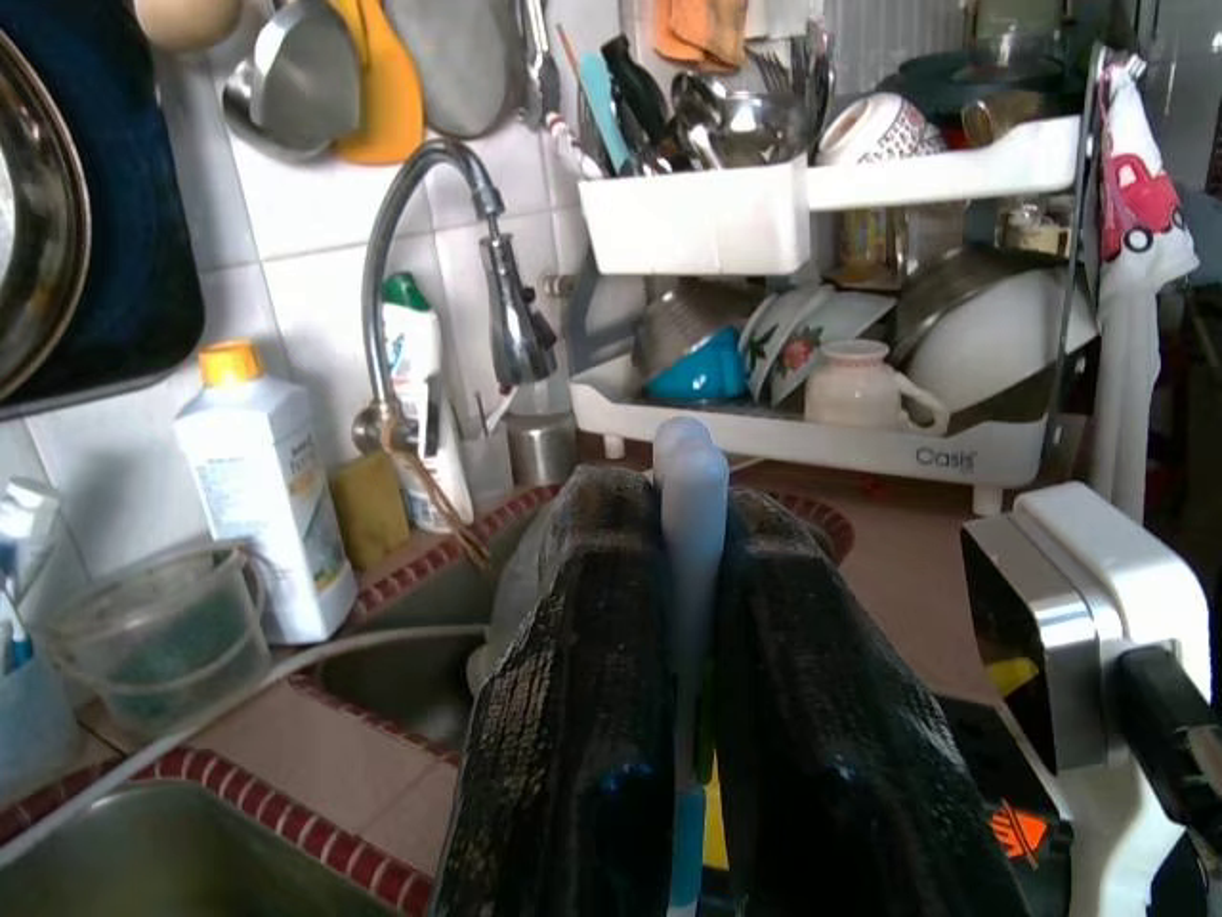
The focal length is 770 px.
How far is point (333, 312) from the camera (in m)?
0.67
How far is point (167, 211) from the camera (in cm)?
49.8
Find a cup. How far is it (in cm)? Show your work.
Location: (854, 390)
Endpoints: (875, 427), (882, 345)
Apparent size = √((882 − 875)² + (427 − 345)²) = 82 px
Physical size ≈ 7.4 cm
Depth = focal length × physical size / apparent size = 770 × 7.4 / 82 = 69.5 cm
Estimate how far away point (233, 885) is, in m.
0.47
